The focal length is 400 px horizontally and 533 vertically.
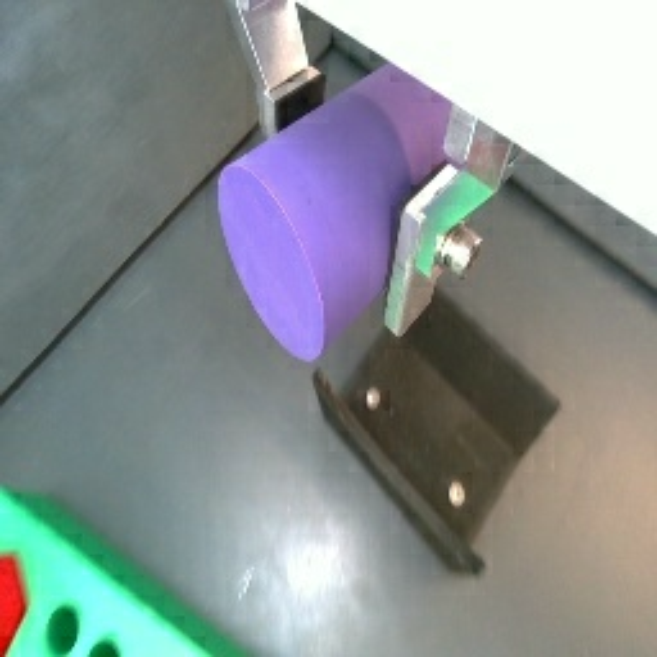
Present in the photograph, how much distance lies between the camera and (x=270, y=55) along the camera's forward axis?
0.14 meters

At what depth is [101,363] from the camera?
0.34 m

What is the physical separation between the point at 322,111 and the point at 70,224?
29.9 cm

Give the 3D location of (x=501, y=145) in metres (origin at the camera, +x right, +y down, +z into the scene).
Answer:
(0.043, -0.033, 0.095)

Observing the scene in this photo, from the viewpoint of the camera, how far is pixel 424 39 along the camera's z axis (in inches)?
2.93

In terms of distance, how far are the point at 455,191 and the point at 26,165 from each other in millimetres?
352

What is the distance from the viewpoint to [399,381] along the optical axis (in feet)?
1.00

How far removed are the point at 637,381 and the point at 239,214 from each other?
0.31 metres

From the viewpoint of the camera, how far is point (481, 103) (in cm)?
7.1

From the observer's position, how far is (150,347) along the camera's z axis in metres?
0.34

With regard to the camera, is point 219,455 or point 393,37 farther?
point 219,455

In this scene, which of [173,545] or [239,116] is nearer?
[173,545]

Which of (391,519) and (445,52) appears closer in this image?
(445,52)

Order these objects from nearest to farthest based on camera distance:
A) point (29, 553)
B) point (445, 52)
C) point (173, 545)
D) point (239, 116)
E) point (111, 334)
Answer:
1. point (445, 52)
2. point (29, 553)
3. point (173, 545)
4. point (111, 334)
5. point (239, 116)

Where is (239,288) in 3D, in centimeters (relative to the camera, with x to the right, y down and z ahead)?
(-7.1, -2.8, 35.3)

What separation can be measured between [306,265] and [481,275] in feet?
0.85

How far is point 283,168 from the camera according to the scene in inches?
4.61

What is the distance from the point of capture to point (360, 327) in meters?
0.33

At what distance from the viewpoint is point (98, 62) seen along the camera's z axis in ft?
1.09

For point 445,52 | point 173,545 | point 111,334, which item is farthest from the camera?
point 111,334

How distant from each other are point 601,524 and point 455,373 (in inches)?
4.70

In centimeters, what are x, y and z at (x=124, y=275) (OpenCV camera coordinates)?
(-18.2, -3.9, 37.0)

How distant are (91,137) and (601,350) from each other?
43.1 cm
